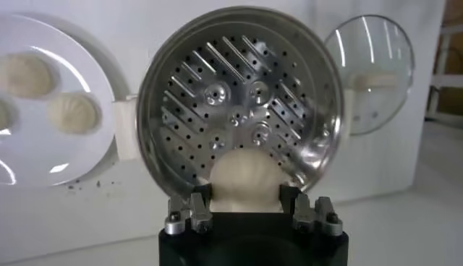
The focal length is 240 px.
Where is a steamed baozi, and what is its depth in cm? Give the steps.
Pixel: (73, 116)
Edges: (48, 113), (96, 113)
Size in pixels = 96 - 48 = 48 px
Real size ≈ 9.0 cm
Depth = focal length · real size / size in pixels = 240 · 9.0 / 48 = 45.0 cm
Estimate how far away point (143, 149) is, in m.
0.301
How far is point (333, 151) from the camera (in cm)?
36.2
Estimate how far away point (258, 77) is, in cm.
38.3
